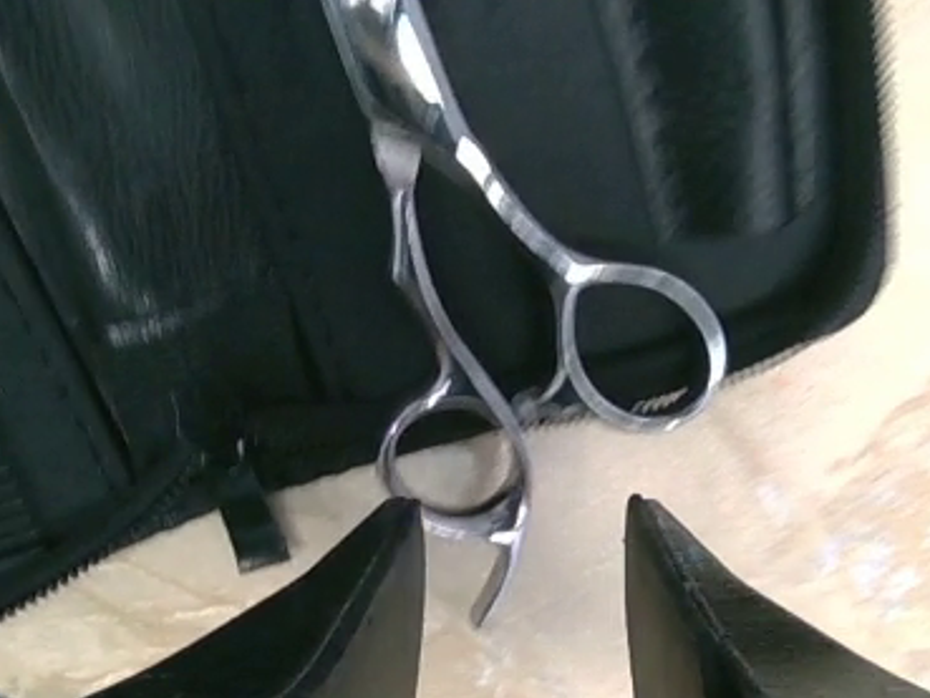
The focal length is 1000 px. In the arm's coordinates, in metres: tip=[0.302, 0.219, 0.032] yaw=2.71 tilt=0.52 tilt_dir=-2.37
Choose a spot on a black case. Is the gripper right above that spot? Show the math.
Black case: at (49, 296)
Spot straight below the gripper: (499, 459)
Offset right in the picture ≈ -0.063 m
Offset up in the picture ≈ 0.035 m
Picture right, in the arm's axes = (cos(yaw), sin(yaw)) = (cos(2.71), sin(2.71)) = (-0.908, 0.418)
Picture up, in the arm's axes = (-sin(yaw), cos(yaw)) = (-0.418, -0.908)
Move = offset right · picture right + offset up · picture up = -0.063 · (-0.908, 0.418) + 0.035 · (-0.418, -0.908) = (0.043, -0.058) m
New position = tip + move = (0.302, 0.219) + (0.043, -0.058) = (0.345, 0.161) m
Distance to move = √(0.043² + (-0.058)²) = 0.072 m
Lined up (within 0.02 m)? 0.072 ≥ 0.02, so no
